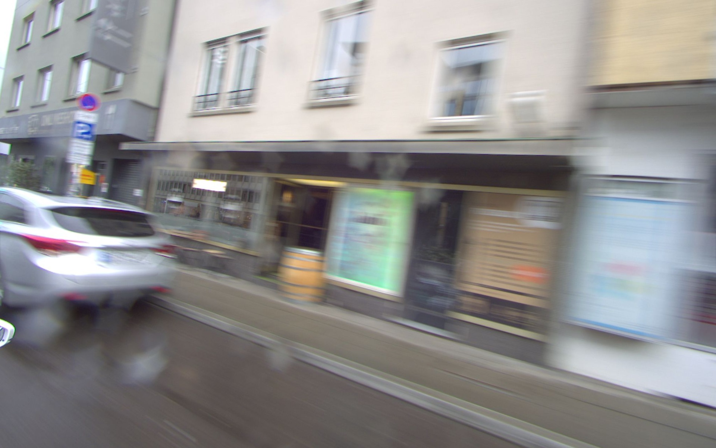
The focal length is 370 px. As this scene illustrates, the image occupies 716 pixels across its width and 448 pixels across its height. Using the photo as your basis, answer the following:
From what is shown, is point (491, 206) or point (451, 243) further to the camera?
point (451, 243)

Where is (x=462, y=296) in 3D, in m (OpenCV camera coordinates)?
(1.53, 0.89, 5.47)

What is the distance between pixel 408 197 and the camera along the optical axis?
617 cm

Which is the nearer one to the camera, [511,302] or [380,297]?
[511,302]

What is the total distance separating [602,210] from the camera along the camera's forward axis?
452cm

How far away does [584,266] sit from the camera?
4541mm

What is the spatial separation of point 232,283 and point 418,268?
3.92 m

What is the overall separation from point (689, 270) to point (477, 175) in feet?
8.88

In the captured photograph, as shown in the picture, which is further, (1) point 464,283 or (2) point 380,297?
(2) point 380,297

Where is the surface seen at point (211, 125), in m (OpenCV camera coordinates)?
(-3.87, -2.73, 9.60)

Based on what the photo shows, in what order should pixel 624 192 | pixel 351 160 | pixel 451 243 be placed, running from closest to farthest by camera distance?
1. pixel 624 192
2. pixel 351 160
3. pixel 451 243

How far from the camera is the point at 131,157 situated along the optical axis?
1178 centimetres

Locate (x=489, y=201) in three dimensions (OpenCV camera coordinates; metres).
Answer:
(1.92, -0.46, 5.43)

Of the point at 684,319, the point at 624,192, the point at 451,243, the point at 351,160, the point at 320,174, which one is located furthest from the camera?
the point at 451,243

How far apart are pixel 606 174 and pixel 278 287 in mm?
5876

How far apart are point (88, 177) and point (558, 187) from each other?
49.5 ft

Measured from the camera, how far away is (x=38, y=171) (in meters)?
16.0

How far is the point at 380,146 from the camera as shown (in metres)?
5.61

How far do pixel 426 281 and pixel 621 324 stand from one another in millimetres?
2709

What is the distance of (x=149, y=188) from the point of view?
10978 millimetres

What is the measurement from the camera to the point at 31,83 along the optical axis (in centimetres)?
1625

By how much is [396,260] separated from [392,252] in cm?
15

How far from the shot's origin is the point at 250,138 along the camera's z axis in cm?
867
